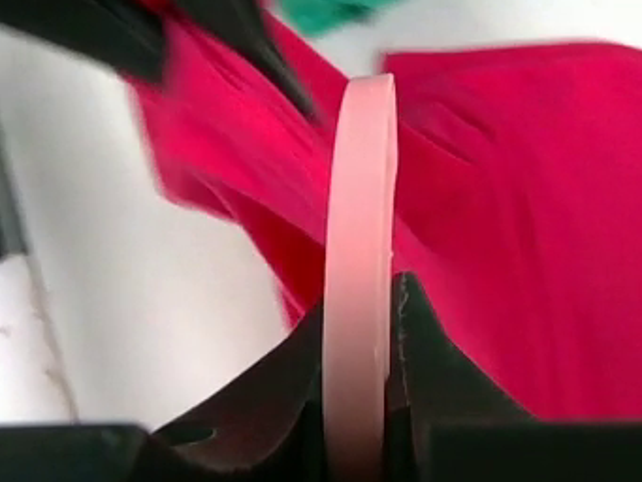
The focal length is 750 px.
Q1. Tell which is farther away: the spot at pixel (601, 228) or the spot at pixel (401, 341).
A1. The spot at pixel (601, 228)

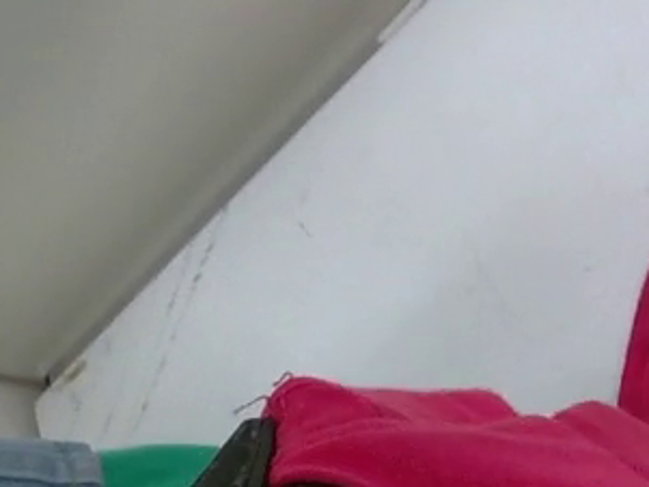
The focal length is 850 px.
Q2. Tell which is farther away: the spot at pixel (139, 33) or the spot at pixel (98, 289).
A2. The spot at pixel (98, 289)

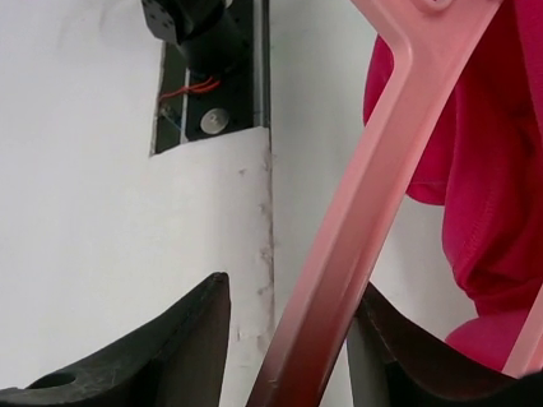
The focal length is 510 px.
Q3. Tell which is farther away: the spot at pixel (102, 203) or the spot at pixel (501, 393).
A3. The spot at pixel (102, 203)

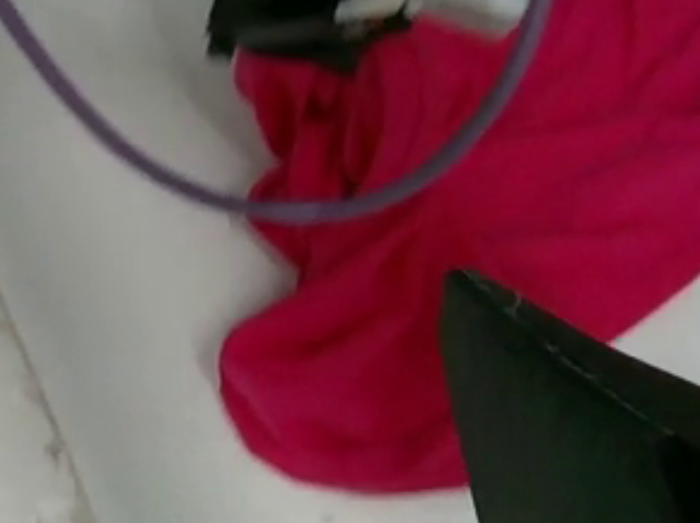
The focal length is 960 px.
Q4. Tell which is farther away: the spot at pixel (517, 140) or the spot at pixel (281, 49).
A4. The spot at pixel (517, 140)

